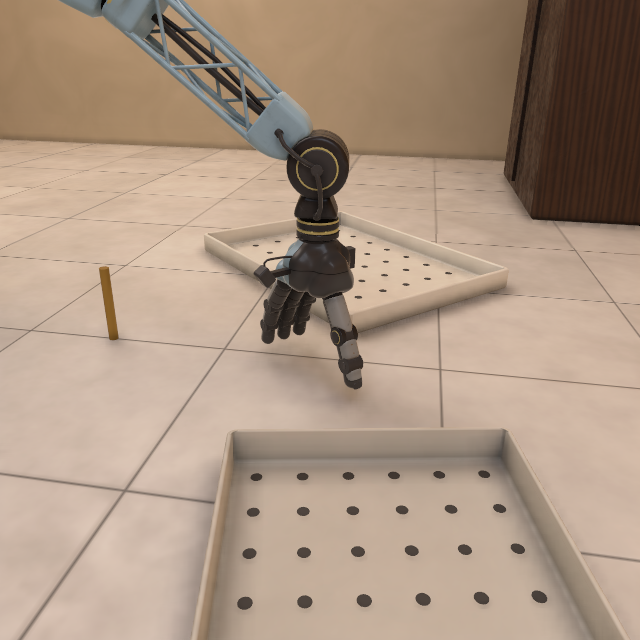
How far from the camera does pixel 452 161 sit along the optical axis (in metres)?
2.806

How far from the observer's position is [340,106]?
2.872 metres

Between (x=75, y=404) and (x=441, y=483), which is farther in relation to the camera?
(x=75, y=404)

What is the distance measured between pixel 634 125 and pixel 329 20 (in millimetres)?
1606

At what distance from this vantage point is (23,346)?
38.86 inches

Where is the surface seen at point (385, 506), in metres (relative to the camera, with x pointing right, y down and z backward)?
(0.072, 0.206, -0.643)

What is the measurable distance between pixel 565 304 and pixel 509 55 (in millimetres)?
1910

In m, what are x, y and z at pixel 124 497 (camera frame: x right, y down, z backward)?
(-0.220, 0.200, -0.657)

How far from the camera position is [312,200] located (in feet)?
2.512

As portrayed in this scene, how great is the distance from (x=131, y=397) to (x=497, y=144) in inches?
97.18

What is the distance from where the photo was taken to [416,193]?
2.138 metres

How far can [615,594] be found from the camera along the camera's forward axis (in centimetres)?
54.8

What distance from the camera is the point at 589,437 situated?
30.53 inches

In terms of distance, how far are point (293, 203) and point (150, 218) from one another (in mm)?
477

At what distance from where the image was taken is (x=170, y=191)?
2103 millimetres

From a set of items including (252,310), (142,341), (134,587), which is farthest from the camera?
(252,310)

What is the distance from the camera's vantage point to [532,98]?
76.53 inches

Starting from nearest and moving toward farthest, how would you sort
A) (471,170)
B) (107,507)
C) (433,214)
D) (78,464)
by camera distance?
(107,507), (78,464), (433,214), (471,170)

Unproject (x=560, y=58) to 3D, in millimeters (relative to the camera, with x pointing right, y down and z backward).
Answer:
(668, -726, -1621)

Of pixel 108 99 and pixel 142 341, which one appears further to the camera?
pixel 108 99

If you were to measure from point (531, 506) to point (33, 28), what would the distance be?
10.963ft

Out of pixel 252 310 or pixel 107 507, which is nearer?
pixel 107 507

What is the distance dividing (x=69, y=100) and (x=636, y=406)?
3.143 m
